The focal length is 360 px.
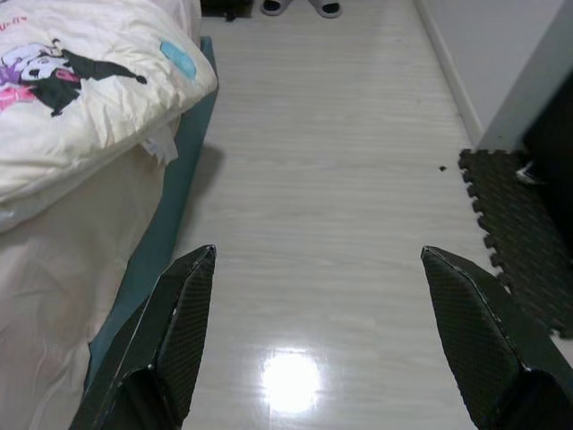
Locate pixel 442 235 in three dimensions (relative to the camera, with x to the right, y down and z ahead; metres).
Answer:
(0.406, 0.056, 0.961)

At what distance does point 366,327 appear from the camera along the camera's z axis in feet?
2.71

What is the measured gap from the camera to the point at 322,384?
757 mm

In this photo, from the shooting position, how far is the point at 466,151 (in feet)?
3.69

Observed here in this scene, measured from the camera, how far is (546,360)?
0.07 meters

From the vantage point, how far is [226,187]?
104.7 cm

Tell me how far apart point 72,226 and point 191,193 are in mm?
526

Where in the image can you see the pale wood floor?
(321, 179)

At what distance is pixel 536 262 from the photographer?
887 mm

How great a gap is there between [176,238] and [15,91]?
511 millimetres

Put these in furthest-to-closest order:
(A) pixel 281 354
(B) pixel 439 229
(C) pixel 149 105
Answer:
(B) pixel 439 229, (A) pixel 281 354, (C) pixel 149 105

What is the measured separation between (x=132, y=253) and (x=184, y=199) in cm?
34.0

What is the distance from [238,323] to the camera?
0.83 m

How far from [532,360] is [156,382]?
0.227 ft

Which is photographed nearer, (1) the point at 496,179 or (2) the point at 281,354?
(2) the point at 281,354

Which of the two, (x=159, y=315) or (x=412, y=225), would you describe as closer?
(x=159, y=315)

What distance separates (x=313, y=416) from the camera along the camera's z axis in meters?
0.72

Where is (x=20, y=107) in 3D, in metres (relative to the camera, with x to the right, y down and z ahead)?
(-0.347, -0.137, 0.475)
